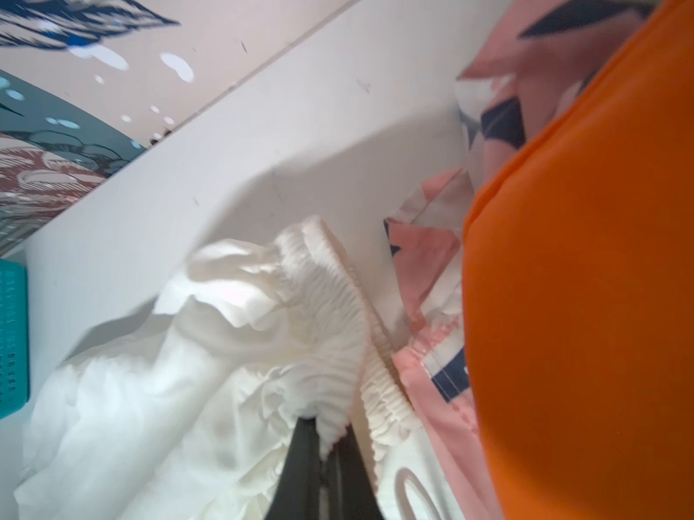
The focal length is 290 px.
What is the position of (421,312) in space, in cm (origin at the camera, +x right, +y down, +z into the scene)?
(4.0, 2.7, 16.7)

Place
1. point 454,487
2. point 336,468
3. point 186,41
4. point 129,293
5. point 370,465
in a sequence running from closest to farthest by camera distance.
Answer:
point 336,468 → point 454,487 → point 370,465 → point 186,41 → point 129,293

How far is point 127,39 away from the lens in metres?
0.222

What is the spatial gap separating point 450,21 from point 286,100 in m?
0.117

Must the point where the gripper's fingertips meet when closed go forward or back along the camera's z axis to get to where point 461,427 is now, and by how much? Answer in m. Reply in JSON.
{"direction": "forward", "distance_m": 0.056}

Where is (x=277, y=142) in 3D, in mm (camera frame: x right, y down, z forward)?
(-55, -86, 223)

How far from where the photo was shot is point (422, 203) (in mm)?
172

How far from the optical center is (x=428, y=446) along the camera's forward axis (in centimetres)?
17.4

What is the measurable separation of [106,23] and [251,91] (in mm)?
117

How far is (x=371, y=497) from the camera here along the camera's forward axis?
61 mm

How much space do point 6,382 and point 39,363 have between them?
0.115ft

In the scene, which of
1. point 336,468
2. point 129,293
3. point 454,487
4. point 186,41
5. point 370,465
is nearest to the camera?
point 336,468

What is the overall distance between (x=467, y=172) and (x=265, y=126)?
6.14 inches

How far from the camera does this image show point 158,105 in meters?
0.280

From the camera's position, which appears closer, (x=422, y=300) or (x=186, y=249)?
(x=422, y=300)

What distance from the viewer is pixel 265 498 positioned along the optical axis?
17.0cm

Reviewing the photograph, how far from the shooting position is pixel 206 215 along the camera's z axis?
9.90 inches

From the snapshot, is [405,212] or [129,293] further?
[129,293]

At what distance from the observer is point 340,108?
20.2cm

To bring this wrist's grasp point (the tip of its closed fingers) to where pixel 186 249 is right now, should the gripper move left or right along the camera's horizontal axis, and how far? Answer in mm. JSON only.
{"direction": "left", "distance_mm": 143}

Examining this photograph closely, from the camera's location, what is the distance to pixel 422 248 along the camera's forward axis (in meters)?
0.171

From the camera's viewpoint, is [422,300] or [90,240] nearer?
[422,300]

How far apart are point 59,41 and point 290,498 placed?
33.5cm

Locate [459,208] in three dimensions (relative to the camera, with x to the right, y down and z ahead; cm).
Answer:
(6.0, -2.6, 16.3)

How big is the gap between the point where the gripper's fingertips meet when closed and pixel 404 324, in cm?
9.8

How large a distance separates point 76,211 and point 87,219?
0.104 ft

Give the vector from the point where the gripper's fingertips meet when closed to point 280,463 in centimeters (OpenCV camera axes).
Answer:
(-3.0, 5.8, 6.8)
